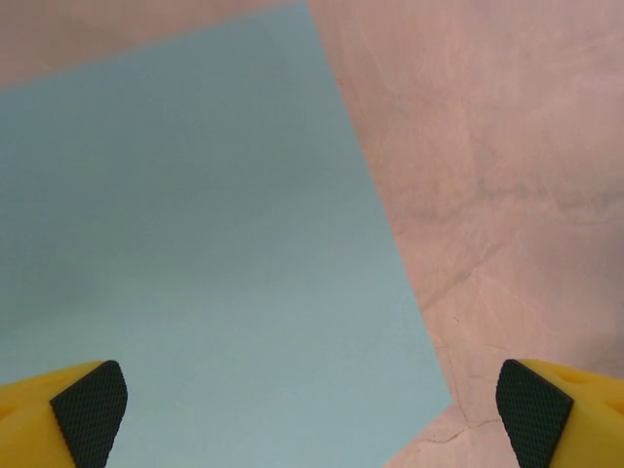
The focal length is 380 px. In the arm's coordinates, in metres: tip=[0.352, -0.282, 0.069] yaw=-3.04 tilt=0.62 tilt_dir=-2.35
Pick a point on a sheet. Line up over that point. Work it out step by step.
Sheet: at (196, 253)
Going straight down, the gripper lands at: (241, 326)
Error right in the image ≈ -0.015 m
Error up in the image ≈ 0.028 m
Image right, in the arm's axes = (cos(yaw), sin(yaw)) = (cos(-3.04), sin(-3.04)) = (-0.995, -0.101)
Image up, in the arm's axes = (-sin(yaw), cos(yaw)) = (0.101, -0.995)
Move = error right × image right + error up × image up = -0.015 × (-0.995, -0.101) + 0.028 × (0.101, -0.995) = (0.018, -0.026) m
New position = tip + move = (0.352, -0.282) + (0.018, -0.026) = (0.370, -0.308) m
Distance to move = √(0.018² + (-0.026)²) = 0.032 m
Lined up before moving (within 0.02 m)? 0.032 ≥ 0.02, so no
